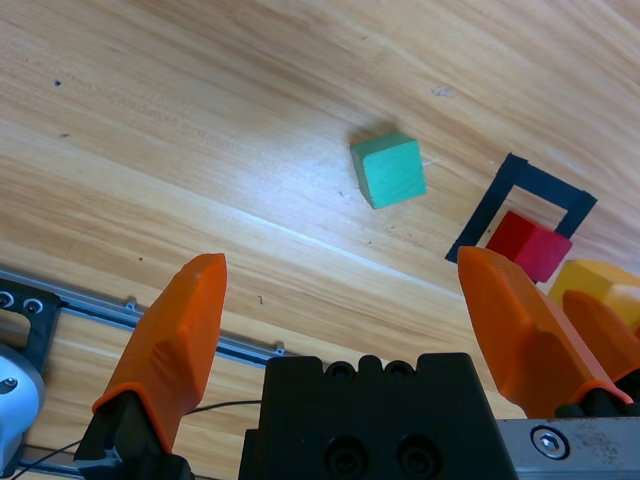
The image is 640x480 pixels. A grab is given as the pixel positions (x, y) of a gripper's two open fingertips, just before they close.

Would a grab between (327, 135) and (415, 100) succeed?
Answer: No

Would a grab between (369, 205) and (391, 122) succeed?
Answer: Yes

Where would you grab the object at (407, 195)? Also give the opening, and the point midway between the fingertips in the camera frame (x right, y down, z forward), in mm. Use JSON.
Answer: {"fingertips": [[343, 178], [422, 153]], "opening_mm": 63, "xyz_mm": [49, -59, 300]}

